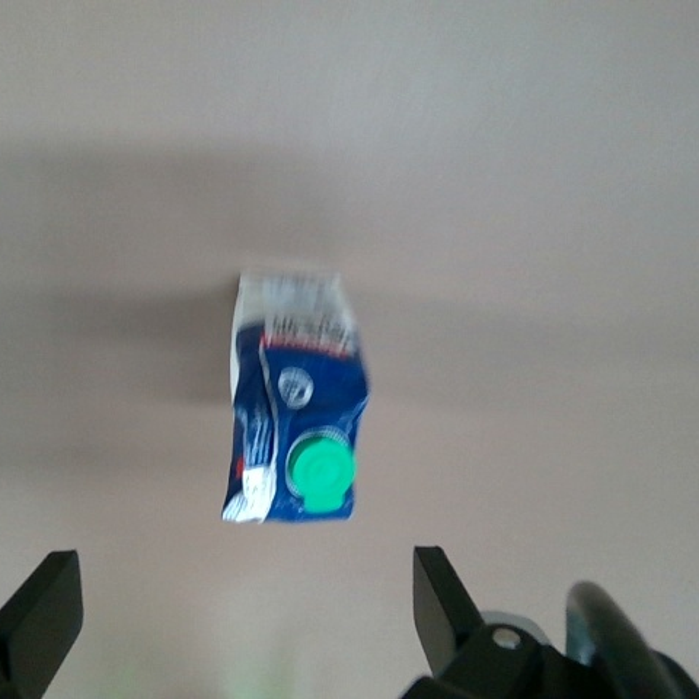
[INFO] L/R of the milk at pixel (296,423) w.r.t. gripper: right
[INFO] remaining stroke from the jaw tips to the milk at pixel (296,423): 91 mm
